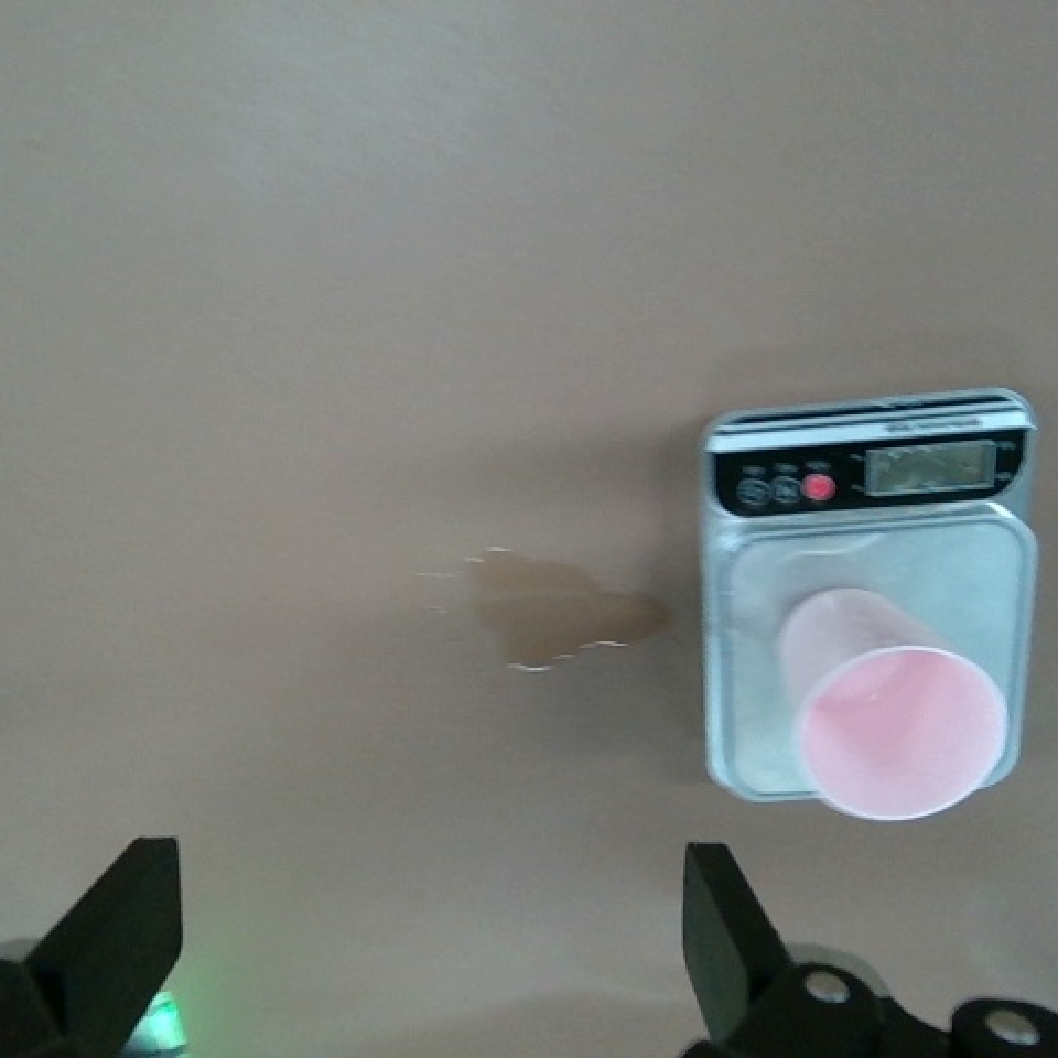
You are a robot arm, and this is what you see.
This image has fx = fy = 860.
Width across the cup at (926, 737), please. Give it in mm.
74 millimeters
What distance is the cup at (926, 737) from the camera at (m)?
0.353 meters
